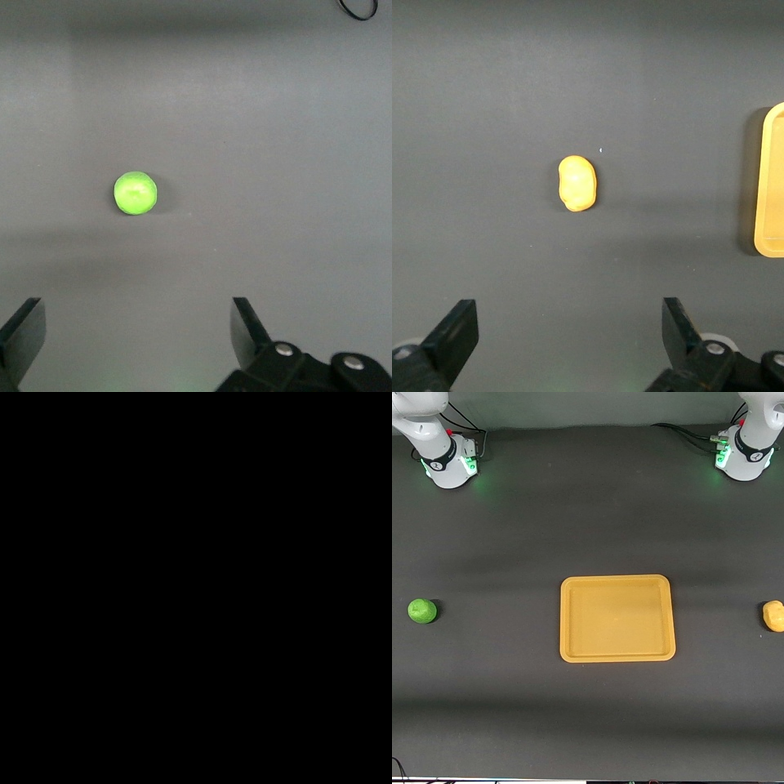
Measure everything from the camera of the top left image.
1. Any idea how wide the apple at pixel <133, 194> is? Measure in cm.
7.3cm.
2. how far away is the apple at pixel <133, 194> from the camera in this shot
Measure in cm.
52.4cm.
